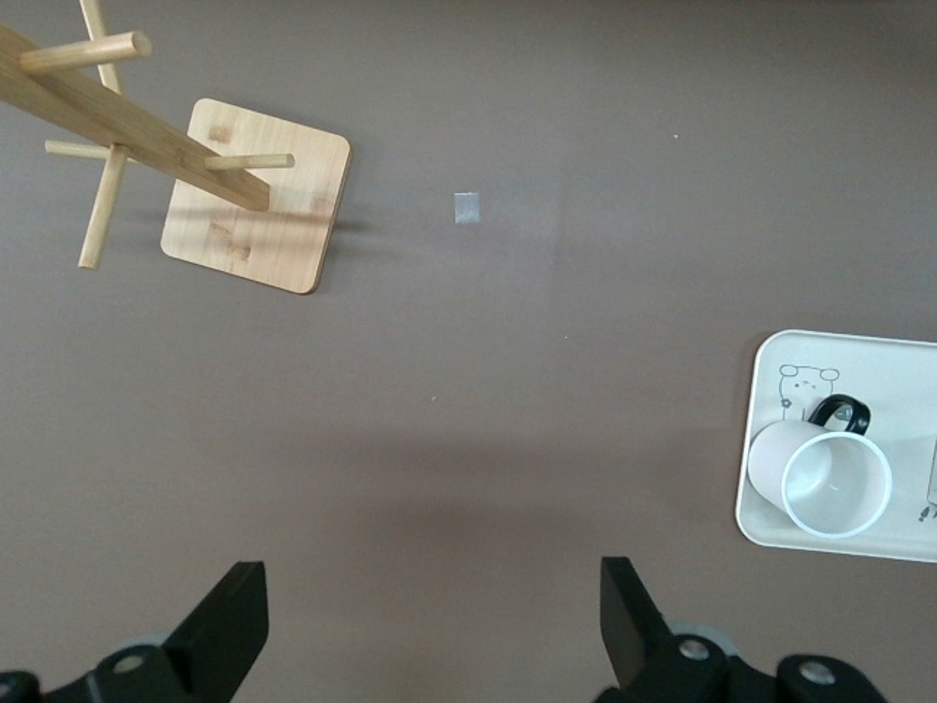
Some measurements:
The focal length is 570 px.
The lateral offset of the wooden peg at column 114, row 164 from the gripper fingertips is 0.209 m left.
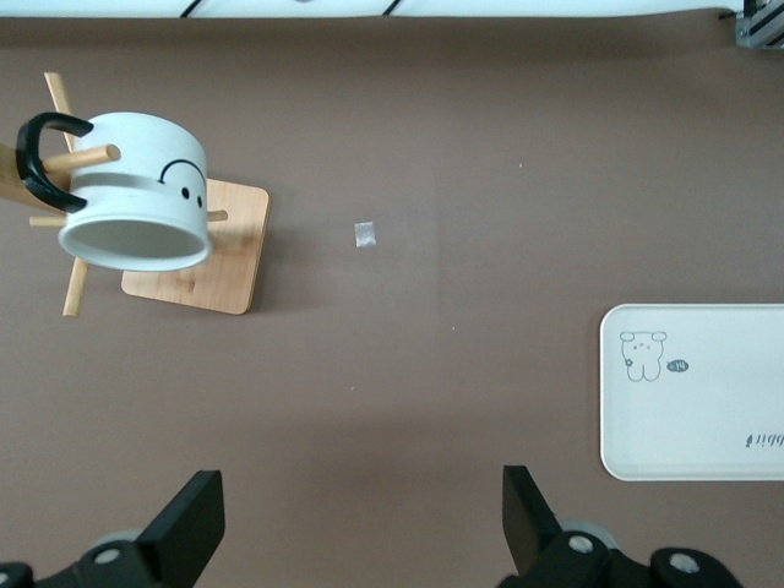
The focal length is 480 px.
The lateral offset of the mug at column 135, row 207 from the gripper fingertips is 0.154 m left.
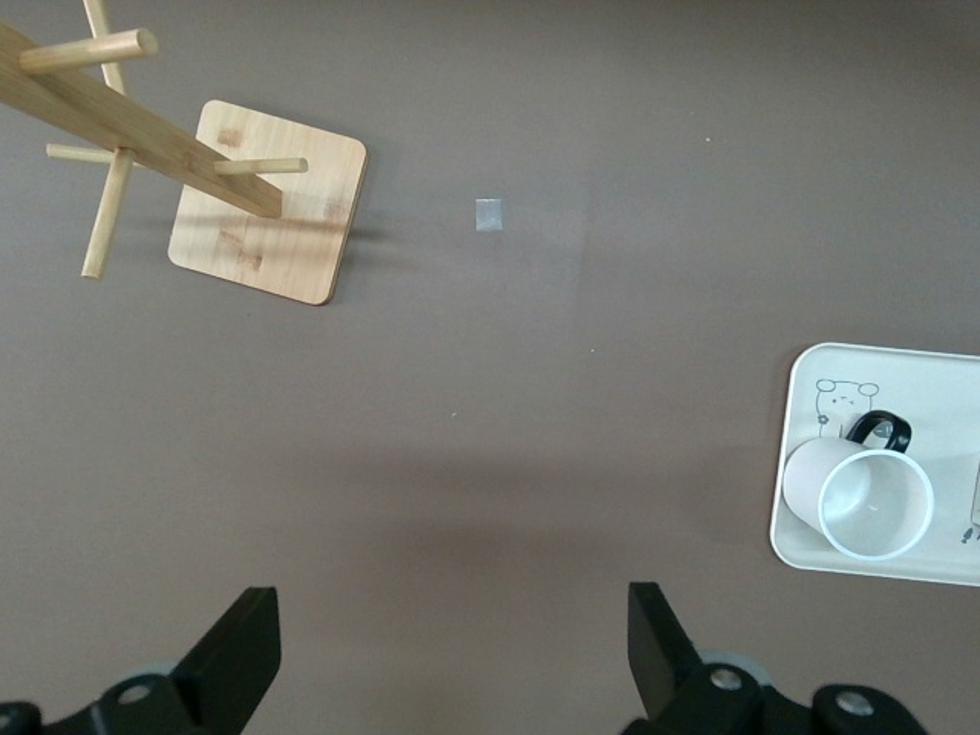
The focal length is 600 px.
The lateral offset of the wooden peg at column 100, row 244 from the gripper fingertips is 0.211 m left.
